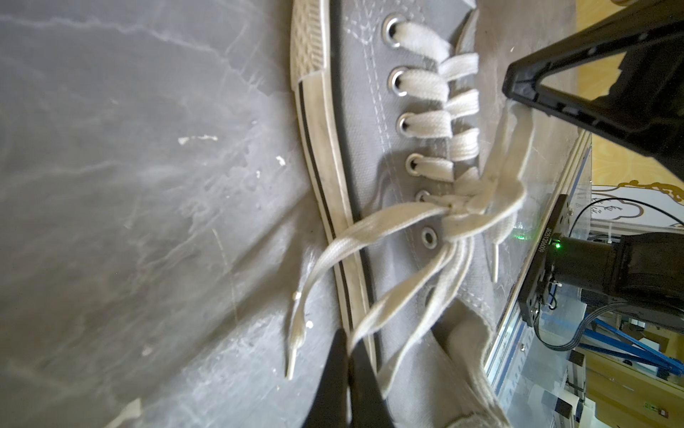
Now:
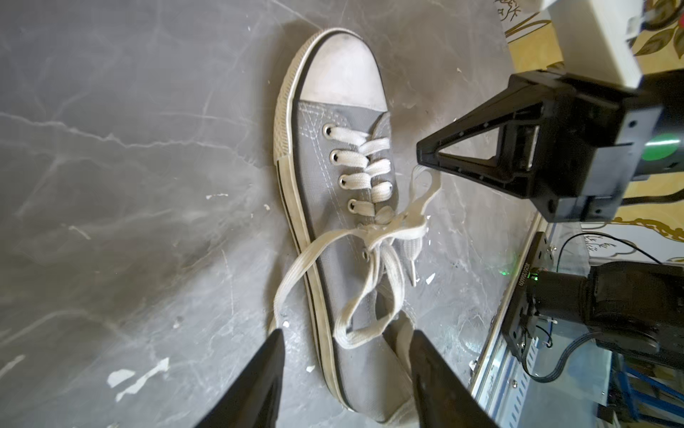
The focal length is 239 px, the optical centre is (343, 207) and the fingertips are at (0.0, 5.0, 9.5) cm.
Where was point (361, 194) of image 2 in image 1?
[433, 147]
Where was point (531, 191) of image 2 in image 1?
[667, 147]
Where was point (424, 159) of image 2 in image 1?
[517, 89]
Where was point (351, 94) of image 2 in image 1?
out of view
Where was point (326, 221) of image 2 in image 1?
[376, 188]
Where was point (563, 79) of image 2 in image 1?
out of view
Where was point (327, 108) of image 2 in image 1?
out of view
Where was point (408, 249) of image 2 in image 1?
[495, 230]
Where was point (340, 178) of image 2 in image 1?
[401, 118]
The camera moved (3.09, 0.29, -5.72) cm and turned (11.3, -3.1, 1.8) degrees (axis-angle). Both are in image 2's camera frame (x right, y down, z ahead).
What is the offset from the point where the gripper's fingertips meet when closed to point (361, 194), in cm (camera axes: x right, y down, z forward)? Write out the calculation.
Same point in image 1: (433, 147)
Lens distortion: small
Without the rotation = (433, 147) rotated by (-11.3, 3.1, -1.8) degrees = (444, 192)
Parallax in x = 444 - 361 = 83 px
Pixels from centre = 444 - 343 = 101 px
Depth = (focal length * move right - pixels from centre * move ahead) / parallax = (239 * 3.09 - 101 * (-5.72)) / 83 = (738.51 - (-577.72)) / 83 = 1316.23 / 83 = 15.9 cm
Right of the camera = (x - centre x) * depth / focal length = (361 - 343) * 15.9 / 239 = 1.2 cm
Down from the camera = (y - centre y) * depth / focal length = (194 - 207) * 15.9 / 239 = -0.9 cm
Offset = (right, down, depth) - fingertips = (1.2, -0.9, 15.9) - (0.0, 5.0, 9.5) = (1.2, -5.9, 6.4) cm
Would closing now pinch that exact spot? no
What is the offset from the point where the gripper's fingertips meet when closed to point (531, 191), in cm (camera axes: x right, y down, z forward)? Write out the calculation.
Same point in image 1: (667, 147)
Lens distortion: small
Without the rotation = (667, 147) rotated by (-11.3, 3.1, -1.8) degrees = (692, 182)
Parallax in x = 692 - 531 = 161 px
Pixels from centre = 692 - 343 = 349 px
Depth = (focal length * move right - pixels from centre * move ahead) / parallax = (239 * 3.09 - 349 * (-5.72)) / 161 = (738.51 - (-1996.28)) / 161 = 2734.79 / 161 = 17.0 cm
Right of the camera = (x - centre x) * depth / focal length = (531 - 343) * 17.0 / 239 = 13.4 cm
Down from the camera = (y - centre y) * depth / focal length = (191 - 207) * 17.0 / 239 = -1.1 cm
Offset = (right, down, depth) - fingertips = (13.4, -1.1, 17.0) - (0.0, 5.0, 9.5) = (13.4, -6.1, 7.5) cm
Would closing now pinch that exact spot? no
